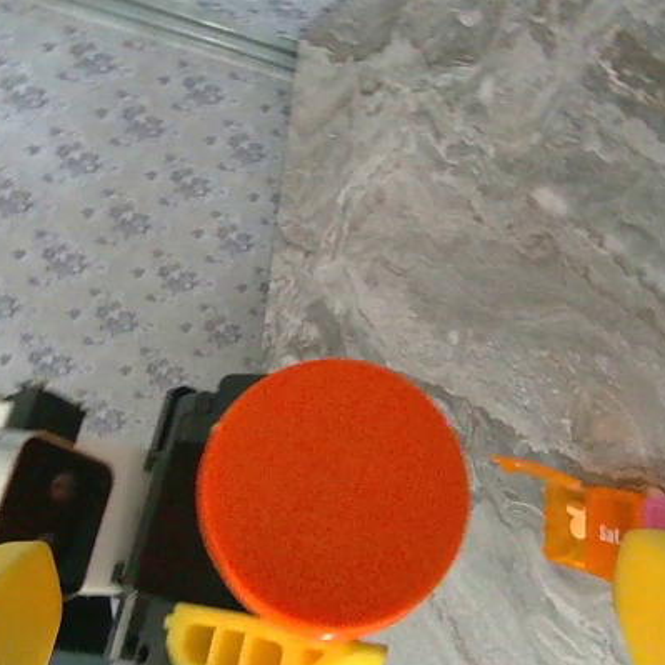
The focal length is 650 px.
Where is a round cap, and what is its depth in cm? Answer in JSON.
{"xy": [335, 495], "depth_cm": 11.6}
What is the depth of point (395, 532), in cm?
11.4
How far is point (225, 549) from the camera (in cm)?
11.2
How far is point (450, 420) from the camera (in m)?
0.439
